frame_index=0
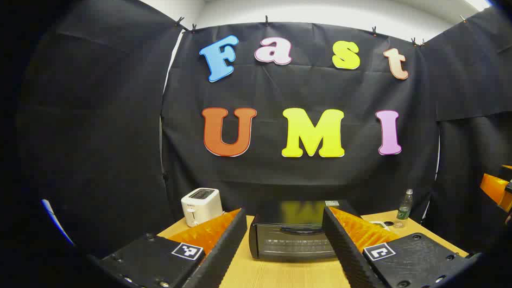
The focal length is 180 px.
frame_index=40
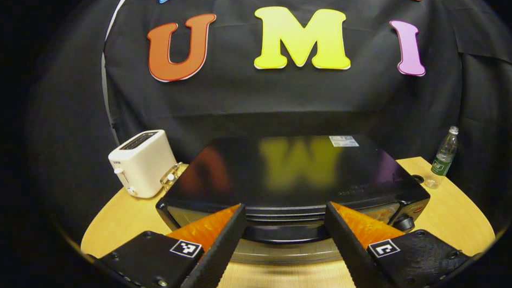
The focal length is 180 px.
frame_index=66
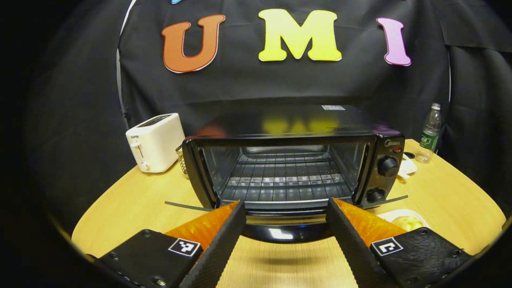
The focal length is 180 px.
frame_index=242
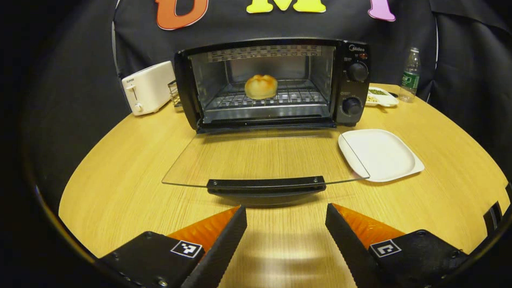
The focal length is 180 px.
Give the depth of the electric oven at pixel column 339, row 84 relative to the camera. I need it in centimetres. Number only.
24.3
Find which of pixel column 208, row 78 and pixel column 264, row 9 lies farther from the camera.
pixel column 264, row 9
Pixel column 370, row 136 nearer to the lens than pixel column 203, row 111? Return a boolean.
True
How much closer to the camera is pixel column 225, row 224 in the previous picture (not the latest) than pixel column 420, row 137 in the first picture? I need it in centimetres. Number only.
52.6
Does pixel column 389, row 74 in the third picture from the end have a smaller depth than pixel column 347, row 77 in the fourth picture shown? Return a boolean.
False
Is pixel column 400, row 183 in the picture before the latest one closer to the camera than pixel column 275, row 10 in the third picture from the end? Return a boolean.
True
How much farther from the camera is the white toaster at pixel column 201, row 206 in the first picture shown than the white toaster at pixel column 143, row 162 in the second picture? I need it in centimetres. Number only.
21.0
